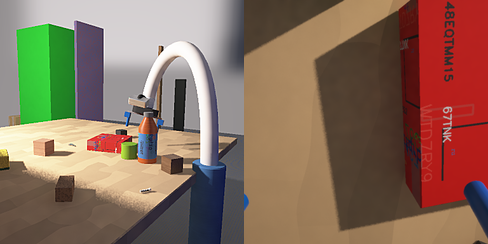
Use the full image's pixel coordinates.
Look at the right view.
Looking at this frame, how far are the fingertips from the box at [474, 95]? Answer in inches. 3.8 in.
